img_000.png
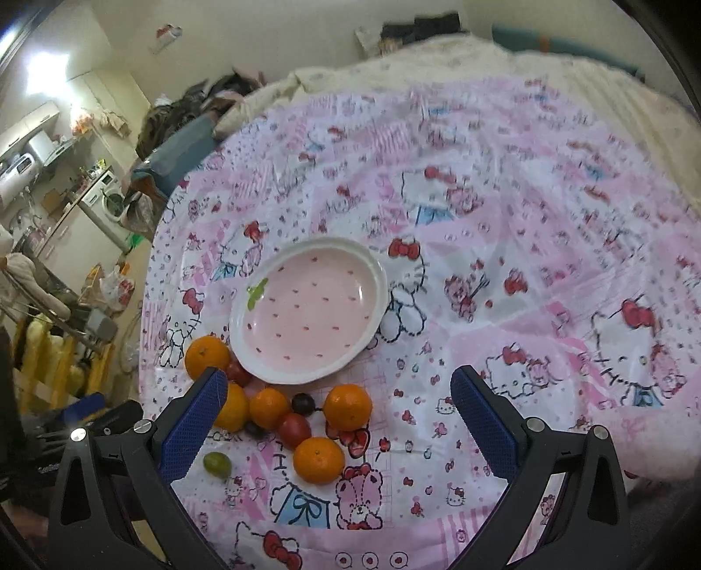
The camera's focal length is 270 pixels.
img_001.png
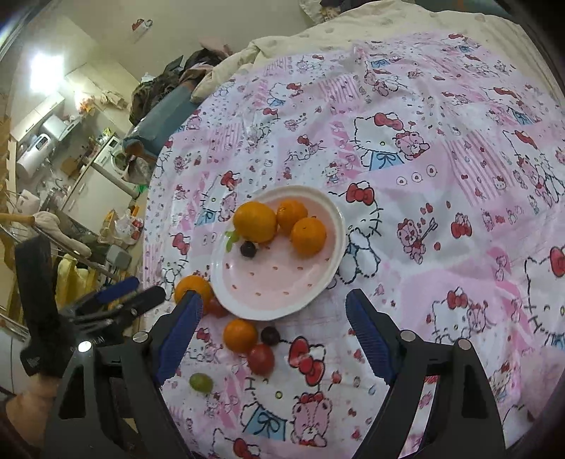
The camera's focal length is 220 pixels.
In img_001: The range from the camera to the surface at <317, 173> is 32.4 centimeters.
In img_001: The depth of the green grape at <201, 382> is 22.2 centimeters.
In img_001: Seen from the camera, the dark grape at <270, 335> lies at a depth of 23.1 centimeters.
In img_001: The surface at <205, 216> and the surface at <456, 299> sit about 40.5 centimeters from each other.
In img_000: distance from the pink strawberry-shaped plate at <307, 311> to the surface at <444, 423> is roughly 20.4 centimeters
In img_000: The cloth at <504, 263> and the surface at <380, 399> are 19.5 centimeters apart.
